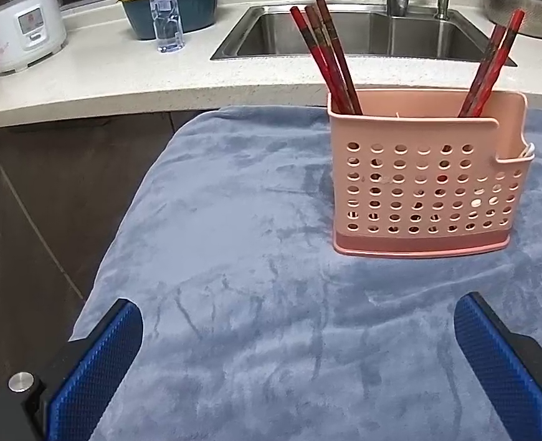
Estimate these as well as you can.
- Where in the image do you see a blue-grey cloth, and how far from the camera (in cm)?
- (x=357, y=373), 27.5 centimeters
- Let me know whether the rice cooker is farther from the camera than 57 centimeters. (yes/no)
- yes
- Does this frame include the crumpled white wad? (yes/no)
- no
- What is the depth value of pixel (x=316, y=171)? Report lengths in cm. Answer in a sentence.
- It's 46.3 centimeters away.
- From the camera, how far is pixel (x=326, y=397)? Report lengths in cm. Answer in a sentence.
- Pixel (x=326, y=397) sits about 26.4 centimeters away.
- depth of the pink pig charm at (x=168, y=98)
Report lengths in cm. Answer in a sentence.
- No pink pig charm in view, so I can't say.
- Estimate the camera's range to the pink perforated utensil basket at (x=425, y=173). Report lengths in cm. Tell me briefly.
- About 29.1 centimeters.
- Check whether the camera can see a steel sink. (yes/no)
- yes
